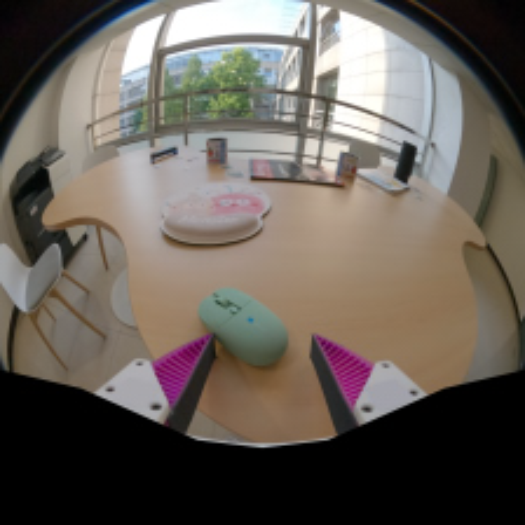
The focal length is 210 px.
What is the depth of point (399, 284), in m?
0.28
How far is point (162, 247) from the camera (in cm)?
30.0
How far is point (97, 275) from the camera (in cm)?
118.6
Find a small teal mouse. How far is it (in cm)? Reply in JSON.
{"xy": [244, 326], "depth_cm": 17.7}
